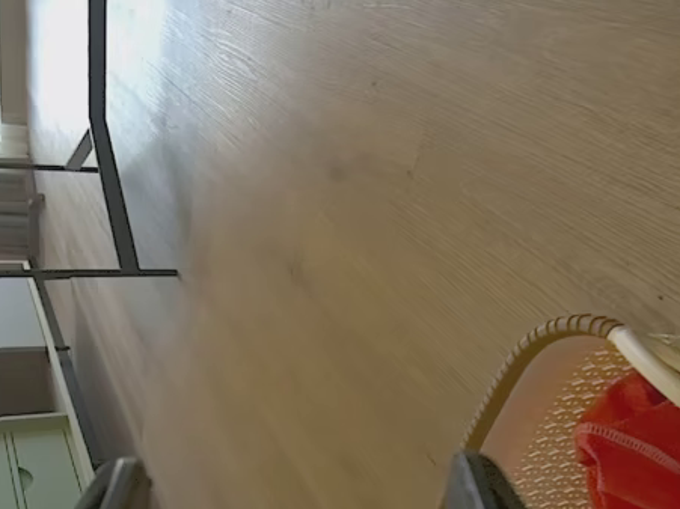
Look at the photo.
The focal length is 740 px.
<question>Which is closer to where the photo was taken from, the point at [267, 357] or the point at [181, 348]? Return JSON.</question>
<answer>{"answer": "point at [267, 357]"}</answer>
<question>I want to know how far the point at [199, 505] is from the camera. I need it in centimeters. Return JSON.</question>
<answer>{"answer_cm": 147}</answer>
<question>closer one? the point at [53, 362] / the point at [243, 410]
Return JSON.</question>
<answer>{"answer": "point at [243, 410]"}</answer>
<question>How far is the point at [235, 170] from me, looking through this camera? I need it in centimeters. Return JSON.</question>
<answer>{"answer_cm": 126}</answer>
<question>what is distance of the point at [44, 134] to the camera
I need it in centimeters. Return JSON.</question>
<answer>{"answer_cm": 314}</answer>
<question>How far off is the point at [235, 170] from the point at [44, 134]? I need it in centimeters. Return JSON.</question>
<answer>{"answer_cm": 219}</answer>
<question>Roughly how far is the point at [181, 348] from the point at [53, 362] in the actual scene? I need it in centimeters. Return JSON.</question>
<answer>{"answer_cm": 78}</answer>
